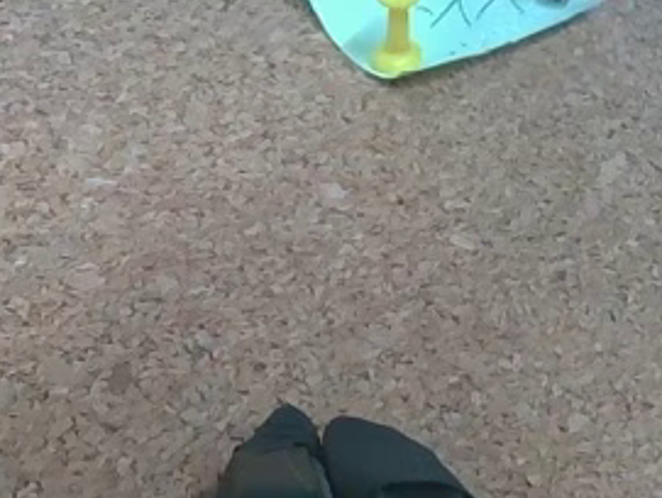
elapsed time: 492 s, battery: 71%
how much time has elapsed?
492 s
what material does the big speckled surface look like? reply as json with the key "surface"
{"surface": "cork"}
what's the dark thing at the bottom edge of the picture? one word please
gripper
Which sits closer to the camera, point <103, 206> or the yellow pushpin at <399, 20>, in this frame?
Point <103, 206>
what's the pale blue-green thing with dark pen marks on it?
a piece of paper
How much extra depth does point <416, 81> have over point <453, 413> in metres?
0.042 m
